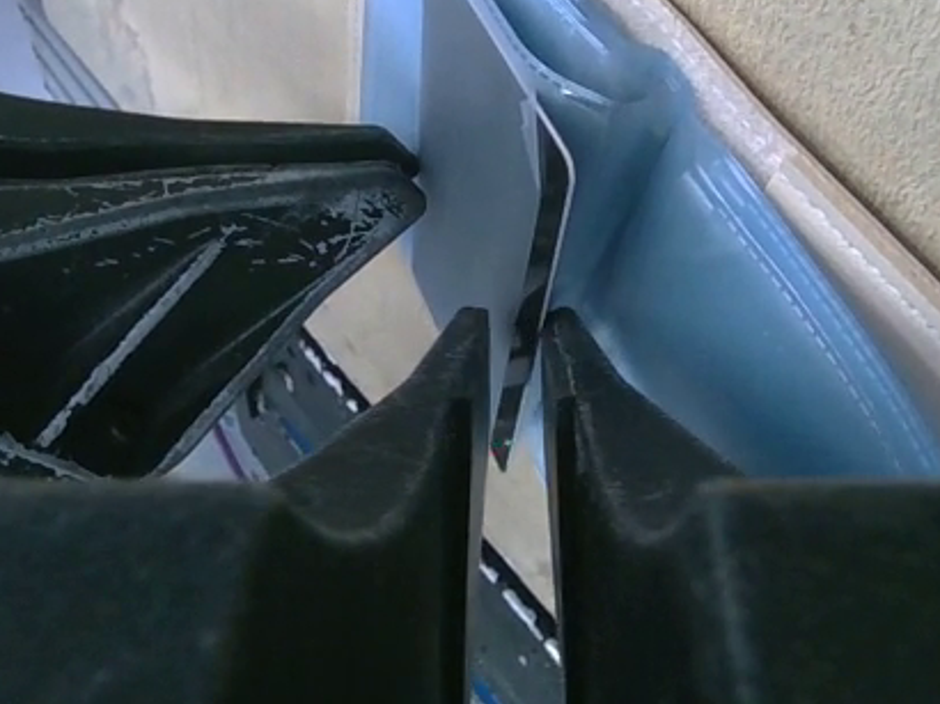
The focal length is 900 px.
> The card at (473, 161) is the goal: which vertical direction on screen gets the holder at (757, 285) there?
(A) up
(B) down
(A) up
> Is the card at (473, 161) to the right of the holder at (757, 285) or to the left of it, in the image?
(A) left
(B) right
(A) left
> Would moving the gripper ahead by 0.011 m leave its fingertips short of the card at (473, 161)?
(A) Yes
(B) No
(A) Yes
